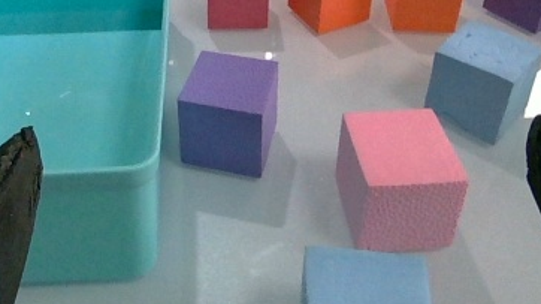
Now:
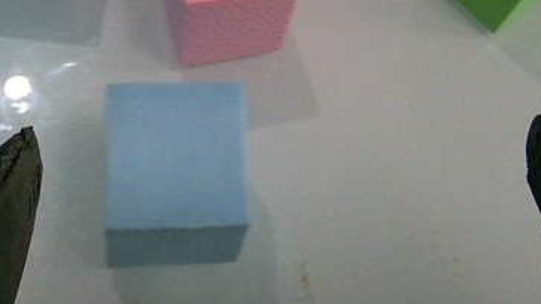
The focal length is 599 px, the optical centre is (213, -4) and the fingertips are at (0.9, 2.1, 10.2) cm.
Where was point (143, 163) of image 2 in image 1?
out of view
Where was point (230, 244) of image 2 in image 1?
out of view
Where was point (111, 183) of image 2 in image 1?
out of view
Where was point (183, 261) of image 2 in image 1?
out of view
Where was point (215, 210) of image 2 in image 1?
out of view
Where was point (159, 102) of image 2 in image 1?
[352, 263]
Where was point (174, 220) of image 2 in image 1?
out of view
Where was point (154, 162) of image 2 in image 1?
out of view
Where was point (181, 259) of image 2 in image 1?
out of view
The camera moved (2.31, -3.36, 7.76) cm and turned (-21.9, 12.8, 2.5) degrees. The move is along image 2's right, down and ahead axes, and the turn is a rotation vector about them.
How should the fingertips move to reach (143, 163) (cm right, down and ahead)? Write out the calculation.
Match in image 1: out of view, so can't triangulate
Depth: about 23.0 cm
Right of the camera = (x - centre x) * depth / focal length = (143 - 213) * 23.0 / 599 = -2.7 cm
Down from the camera = (y - centre y) * depth / focal length = (163 - (-4)) * 23.0 / 599 = 6.4 cm
From the fingertips = (right, down, depth) - fingertips = (-2.7, 6.4, 23.0) - (0.9, 2.1, 10.2) = (-3.6, 4.3, 12.8) cm
Would the fingertips close on that exact spot? no
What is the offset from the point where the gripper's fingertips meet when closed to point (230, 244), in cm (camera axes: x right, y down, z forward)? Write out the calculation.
Match in image 1: out of view, so can't triangulate
Depth: about 24.3 cm
Right of the camera = (x - centre x) * depth / focal length = (230 - 213) * 24.3 / 599 = 0.7 cm
Down from the camera = (y - centre y) * depth / focal length = (244 - (-4)) * 24.3 / 599 = 10.1 cm
From the fingertips = (right, down, depth) - fingertips = (0.7, 10.1, 24.3) - (0.9, 2.1, 10.2) = (-0.2, 8.0, 14.1) cm
Would the fingertips close on that exact spot? no
